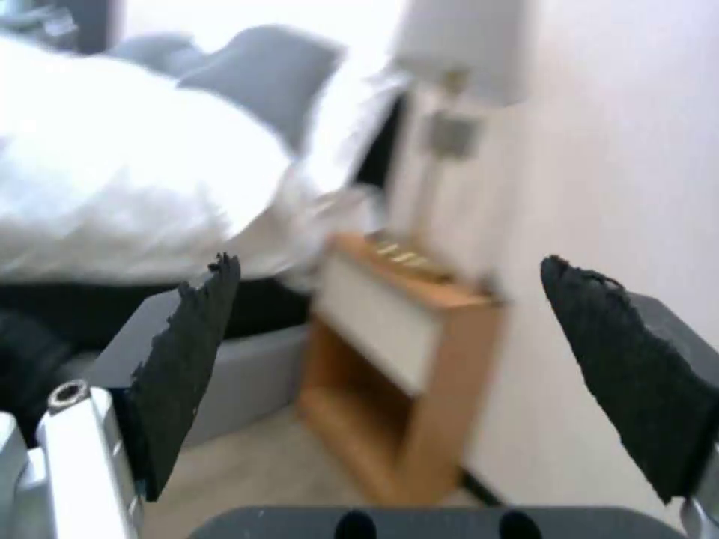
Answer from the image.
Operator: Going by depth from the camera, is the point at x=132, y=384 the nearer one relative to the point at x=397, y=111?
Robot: yes
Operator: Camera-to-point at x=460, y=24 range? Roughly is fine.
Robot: Approximately 74 centimeters.
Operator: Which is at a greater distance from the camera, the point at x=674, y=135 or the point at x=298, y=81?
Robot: The point at x=298, y=81 is deeper.
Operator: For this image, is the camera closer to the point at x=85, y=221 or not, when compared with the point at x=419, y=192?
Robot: yes
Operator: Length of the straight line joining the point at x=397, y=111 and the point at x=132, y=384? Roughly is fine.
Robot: Just about 123 centimeters.
